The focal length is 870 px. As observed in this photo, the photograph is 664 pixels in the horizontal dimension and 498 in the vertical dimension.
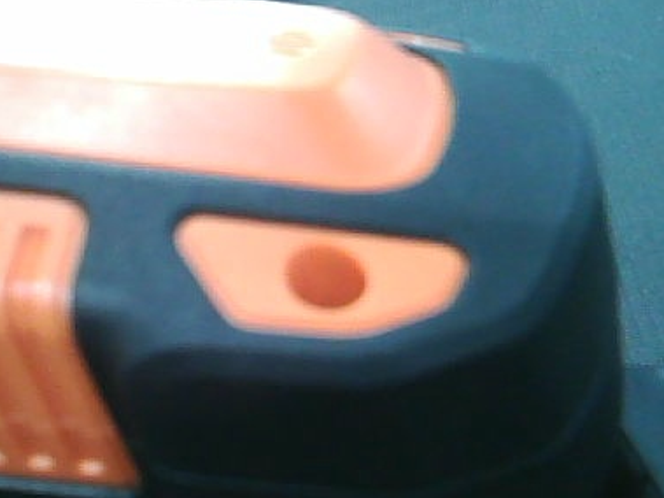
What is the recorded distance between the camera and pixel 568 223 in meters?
0.064

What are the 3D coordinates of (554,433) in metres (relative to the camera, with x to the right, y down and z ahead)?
(0.016, 0.013, 0.066)

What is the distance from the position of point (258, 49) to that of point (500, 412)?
0.037 metres

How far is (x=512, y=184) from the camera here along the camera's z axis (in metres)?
0.066

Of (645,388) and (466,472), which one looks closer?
(466,472)

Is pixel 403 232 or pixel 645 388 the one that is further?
pixel 645 388

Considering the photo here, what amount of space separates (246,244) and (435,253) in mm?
13

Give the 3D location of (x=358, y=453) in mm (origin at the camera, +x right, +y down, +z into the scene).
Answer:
(2, 14, 62)

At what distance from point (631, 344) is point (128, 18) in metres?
0.236

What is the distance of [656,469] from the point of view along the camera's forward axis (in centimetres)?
8.7

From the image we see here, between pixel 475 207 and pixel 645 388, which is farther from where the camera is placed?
pixel 645 388

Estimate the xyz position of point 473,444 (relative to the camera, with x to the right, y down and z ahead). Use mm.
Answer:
(10, 14, 63)

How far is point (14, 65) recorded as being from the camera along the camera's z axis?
70 mm

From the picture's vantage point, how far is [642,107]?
40.7cm

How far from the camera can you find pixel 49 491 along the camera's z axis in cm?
7.0

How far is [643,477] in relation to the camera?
8.8 centimetres

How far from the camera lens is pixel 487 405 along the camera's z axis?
6.1 cm

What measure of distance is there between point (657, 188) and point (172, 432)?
0.322 metres

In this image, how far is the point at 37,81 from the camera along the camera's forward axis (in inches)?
2.72

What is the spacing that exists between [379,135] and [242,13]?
0.082 feet

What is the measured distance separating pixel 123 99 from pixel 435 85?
2.6cm
